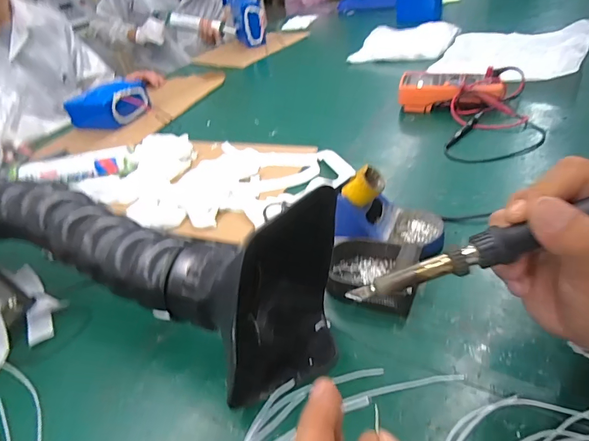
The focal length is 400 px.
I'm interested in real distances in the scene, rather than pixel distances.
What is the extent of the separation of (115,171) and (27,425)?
441mm

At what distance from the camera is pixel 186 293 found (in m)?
0.330

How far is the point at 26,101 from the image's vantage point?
113.6cm

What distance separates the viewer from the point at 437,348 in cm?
35.6

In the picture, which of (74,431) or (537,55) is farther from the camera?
(537,55)

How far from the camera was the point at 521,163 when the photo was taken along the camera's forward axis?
56.9 centimetres

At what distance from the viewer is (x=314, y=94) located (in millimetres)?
1351

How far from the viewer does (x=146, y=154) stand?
730 millimetres

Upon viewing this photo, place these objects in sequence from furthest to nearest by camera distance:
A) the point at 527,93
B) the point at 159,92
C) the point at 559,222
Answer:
1. the point at 159,92
2. the point at 527,93
3. the point at 559,222

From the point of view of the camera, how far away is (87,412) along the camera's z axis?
391 mm

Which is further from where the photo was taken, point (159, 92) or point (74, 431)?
point (159, 92)

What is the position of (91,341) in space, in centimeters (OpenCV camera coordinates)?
(-22.7, 13.6, 45.1)

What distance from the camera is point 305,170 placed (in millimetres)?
638

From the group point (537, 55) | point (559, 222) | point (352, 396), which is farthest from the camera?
point (537, 55)

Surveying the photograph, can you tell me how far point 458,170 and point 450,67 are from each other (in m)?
0.406

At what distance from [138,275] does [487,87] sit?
64.8cm

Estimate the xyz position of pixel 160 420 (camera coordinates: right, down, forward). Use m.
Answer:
(-0.116, 0.173, 0.348)

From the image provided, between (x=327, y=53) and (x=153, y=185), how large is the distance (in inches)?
36.00

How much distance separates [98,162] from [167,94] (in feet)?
1.536

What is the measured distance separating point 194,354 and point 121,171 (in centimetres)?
42.5

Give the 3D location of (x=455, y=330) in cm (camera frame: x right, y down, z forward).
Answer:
(14.8, 10.1, 36.6)

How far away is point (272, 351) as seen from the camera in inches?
14.55

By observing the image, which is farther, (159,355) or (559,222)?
(159,355)
